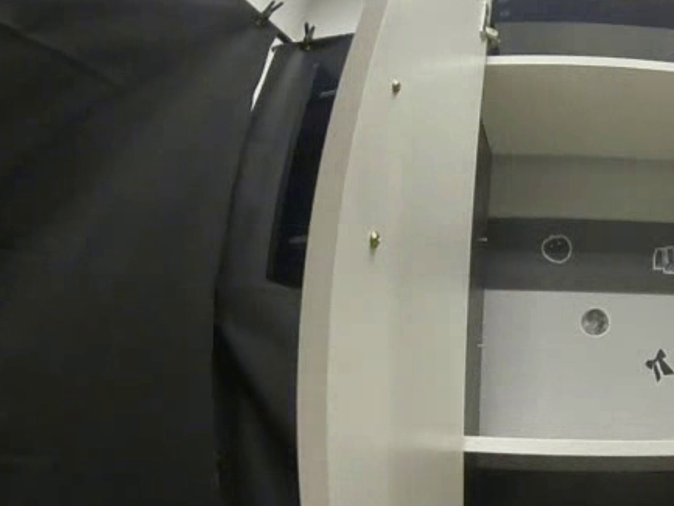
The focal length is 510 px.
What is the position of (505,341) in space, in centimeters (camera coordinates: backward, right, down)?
(-65.2, 23.2, 14.0)

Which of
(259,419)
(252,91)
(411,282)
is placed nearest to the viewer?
(411,282)

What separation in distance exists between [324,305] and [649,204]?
23.38 inches

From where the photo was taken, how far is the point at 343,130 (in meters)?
0.224

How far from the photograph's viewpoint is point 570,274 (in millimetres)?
628

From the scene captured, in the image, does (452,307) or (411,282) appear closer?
(411,282)

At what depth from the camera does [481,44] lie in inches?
19.81

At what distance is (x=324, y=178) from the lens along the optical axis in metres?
0.218

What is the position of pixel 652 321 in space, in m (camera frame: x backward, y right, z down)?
(-0.566, 0.423, 0.097)

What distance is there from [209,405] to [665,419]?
821mm

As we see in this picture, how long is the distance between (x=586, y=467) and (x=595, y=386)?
131 mm

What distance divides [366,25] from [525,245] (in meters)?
0.504

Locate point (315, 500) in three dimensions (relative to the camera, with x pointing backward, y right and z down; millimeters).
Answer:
(-182, -16, 111)

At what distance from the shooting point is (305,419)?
7.52 inches

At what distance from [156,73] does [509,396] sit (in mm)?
949

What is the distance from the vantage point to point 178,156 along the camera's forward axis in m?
0.969

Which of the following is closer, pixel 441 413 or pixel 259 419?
pixel 441 413

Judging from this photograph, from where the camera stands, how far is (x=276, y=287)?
0.982 metres

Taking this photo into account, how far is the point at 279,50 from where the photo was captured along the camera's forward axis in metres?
1.277

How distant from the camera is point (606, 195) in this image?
0.623 meters

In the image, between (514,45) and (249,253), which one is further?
(249,253)

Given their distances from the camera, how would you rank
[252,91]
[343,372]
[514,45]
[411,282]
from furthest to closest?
[252,91] → [514,45] → [411,282] → [343,372]
